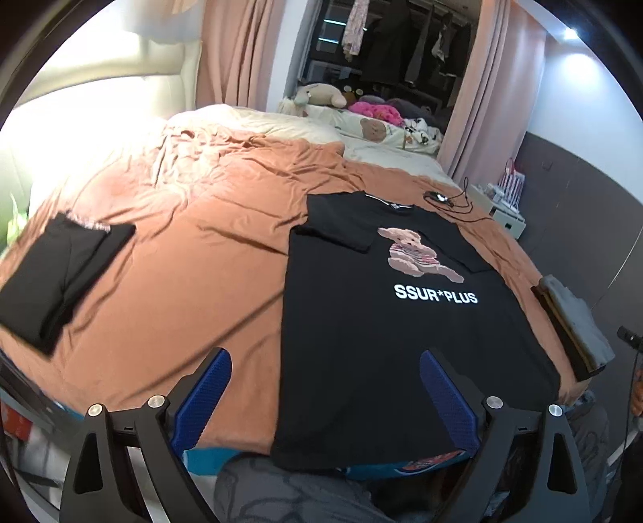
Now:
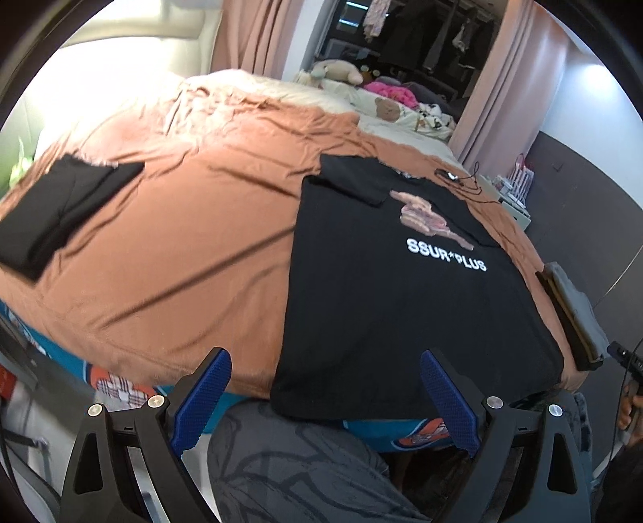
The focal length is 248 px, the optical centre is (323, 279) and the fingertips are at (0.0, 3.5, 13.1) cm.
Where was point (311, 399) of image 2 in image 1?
[306, 456]
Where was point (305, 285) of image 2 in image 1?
[296, 353]
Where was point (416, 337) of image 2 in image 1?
[410, 384]
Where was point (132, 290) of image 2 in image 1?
[142, 368]
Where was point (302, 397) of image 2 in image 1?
[298, 455]
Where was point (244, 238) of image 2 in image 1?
[237, 309]
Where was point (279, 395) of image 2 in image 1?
[278, 454]
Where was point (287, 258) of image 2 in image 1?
[278, 327]
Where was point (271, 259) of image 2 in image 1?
[263, 329]
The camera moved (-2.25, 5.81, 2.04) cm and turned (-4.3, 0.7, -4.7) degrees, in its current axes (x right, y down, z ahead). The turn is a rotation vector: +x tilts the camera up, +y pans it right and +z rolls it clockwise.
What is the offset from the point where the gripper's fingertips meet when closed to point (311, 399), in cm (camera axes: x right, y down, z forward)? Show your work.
Same point in image 1: (306, 456)
Lens distortion: too large to triangulate
Estimated depth ≈ 19.5 cm
Right of the camera ≈ -1.0 cm
Down from the camera ≈ 10.3 cm
Offset = (right, down, depth) - fingertips = (-1.0, 10.3, 19.5) - (0.0, 3.5, 13.1) = (-1.0, 6.8, 6.4) cm
Between the fingers? no
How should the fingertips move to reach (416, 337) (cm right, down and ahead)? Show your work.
Same point in image 1: (410, 384)
Lens distortion: too large to triangulate
Estimated depth ≈ 26.7 cm
Right of the camera ≈ 10.7 cm
Down from the camera ≈ 6.7 cm
Offset = (right, down, depth) - fingertips = (10.7, 6.7, 26.7) - (0.0, 3.5, 13.1) = (10.7, 3.2, 13.6) cm
Between the fingers? no
